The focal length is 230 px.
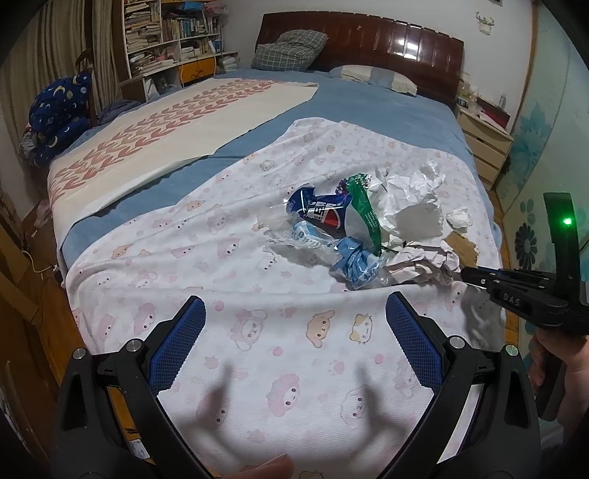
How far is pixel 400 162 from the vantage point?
45.3 cm

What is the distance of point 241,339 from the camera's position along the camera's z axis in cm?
16.8

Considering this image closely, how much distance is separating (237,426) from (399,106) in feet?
3.715

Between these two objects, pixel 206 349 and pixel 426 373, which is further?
pixel 206 349

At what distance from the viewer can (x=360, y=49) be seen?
123.9cm

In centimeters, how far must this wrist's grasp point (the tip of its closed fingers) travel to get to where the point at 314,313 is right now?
6.5

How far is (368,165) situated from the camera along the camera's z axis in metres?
0.425

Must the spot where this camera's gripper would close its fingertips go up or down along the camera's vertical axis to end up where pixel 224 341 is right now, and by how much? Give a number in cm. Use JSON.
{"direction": "down", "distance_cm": 4.8}

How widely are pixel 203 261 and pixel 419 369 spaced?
23.1 cm

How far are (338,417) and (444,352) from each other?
0.342 feet

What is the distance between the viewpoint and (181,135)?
21.37 inches

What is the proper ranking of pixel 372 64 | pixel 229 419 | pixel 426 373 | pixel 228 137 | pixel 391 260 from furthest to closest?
1. pixel 372 64
2. pixel 228 137
3. pixel 391 260
4. pixel 229 419
5. pixel 426 373

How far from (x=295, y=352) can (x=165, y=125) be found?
30.73 inches

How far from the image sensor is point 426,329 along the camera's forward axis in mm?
81

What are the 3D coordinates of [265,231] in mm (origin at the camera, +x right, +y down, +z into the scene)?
(-36, -10, 298)

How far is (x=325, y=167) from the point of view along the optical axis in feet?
1.371

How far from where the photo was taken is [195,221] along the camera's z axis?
0.285m

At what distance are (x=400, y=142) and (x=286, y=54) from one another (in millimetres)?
1504

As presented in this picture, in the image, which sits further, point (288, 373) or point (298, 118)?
point (298, 118)

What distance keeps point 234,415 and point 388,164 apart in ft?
1.626

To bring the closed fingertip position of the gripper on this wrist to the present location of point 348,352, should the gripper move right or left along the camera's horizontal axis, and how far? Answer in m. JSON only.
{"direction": "right", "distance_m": 0.044}

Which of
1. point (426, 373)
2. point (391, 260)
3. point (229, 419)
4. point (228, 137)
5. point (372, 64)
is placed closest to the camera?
point (426, 373)

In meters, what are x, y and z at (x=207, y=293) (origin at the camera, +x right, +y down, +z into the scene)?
(-0.077, 0.049, 0.191)

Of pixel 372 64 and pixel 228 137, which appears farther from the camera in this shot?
pixel 372 64

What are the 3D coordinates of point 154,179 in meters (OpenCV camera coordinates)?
(-0.275, -0.118, 0.383)

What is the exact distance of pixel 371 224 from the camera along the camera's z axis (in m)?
0.211

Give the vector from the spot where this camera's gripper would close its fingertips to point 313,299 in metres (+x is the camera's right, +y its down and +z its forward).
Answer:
(0.018, 0.018, 0.063)
